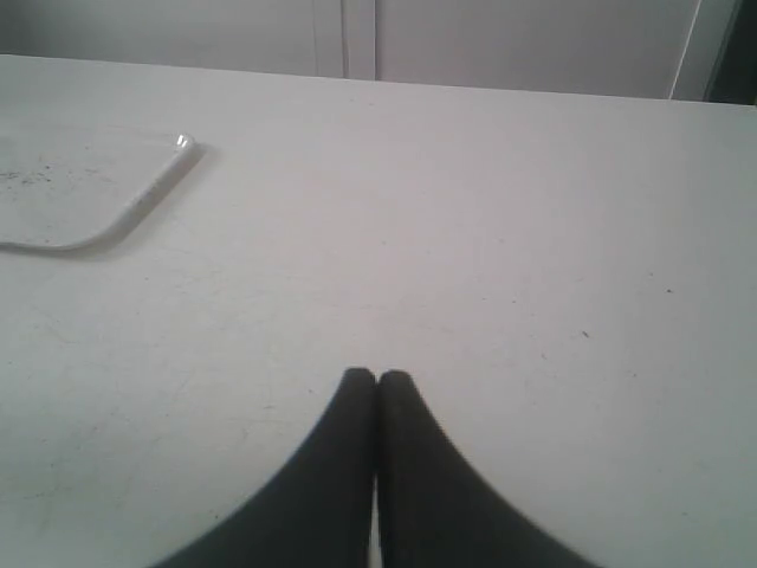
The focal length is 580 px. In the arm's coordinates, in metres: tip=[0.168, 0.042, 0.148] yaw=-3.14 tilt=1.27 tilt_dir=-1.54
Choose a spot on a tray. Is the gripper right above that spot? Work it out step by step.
Tray: pixel (143, 202)
Where the gripper would land: below the image
Gap right in the image ≈ -0.194 m
Gap up in the image ≈ 0.327 m
Image right, in the arm's axes = (cos(yaw), sin(yaw)) = (cos(-3.14), sin(-3.14)) = (-1.000, -0.002)
Image up, in the arm's axes = (-sin(yaw), cos(yaw)) = (0.002, -1.000)
Move = gap right × image right + gap up × image up = -0.194 × (-1.000, -0.002) + 0.327 × (0.002, -1.000) = (0.195, -0.327) m
New position = tip + move = (0.168, 0.042) + (0.195, -0.327) = (0.363, -0.285) m
Length of the move = √(0.195² + (-0.327)²) = 0.381 m
Lined up (within 0.02 m)? 0.381 ≥ 0.02, so no
